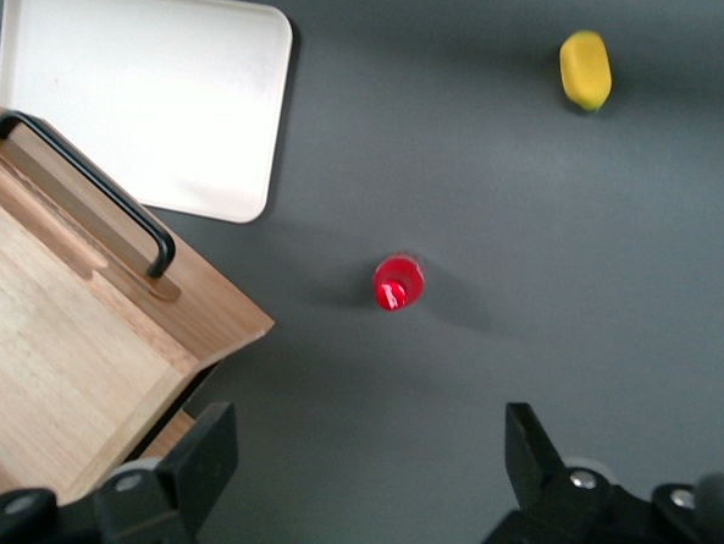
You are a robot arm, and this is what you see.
need to line up on the handle at x=11, y=119, how much each way
27.5 centimetres to the left, 12.5 centimetres up
please estimate depth for the handle at x=11, y=119
34.5 centimetres
